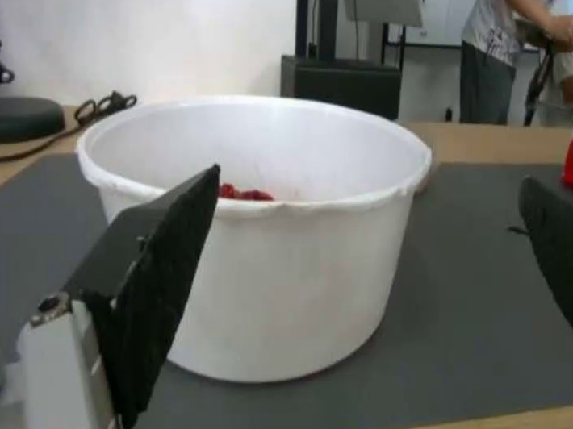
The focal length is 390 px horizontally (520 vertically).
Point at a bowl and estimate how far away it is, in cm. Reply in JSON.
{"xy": [273, 238], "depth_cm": 18.1}
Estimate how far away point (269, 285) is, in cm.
19.2
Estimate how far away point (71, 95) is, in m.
0.755
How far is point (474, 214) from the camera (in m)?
0.451
